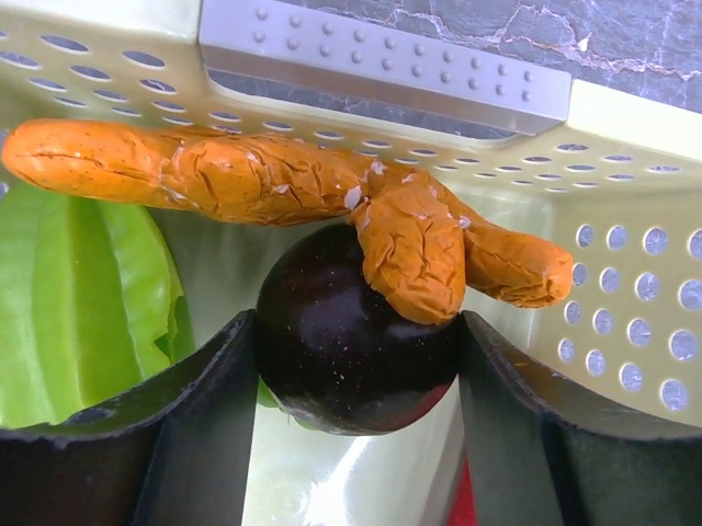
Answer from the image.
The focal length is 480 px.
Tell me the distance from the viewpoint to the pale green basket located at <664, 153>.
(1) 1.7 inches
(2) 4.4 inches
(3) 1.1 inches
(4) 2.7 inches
(2)

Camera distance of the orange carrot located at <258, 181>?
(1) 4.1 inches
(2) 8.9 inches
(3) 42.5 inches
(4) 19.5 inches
(1)

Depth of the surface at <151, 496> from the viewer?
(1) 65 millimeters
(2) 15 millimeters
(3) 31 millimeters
(1)

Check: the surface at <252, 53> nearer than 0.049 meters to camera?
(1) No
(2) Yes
(1)

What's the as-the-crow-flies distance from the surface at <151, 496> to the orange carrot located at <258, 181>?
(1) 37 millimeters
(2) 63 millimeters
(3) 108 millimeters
(2)

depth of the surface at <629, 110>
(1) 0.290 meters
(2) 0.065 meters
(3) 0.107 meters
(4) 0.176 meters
(3)

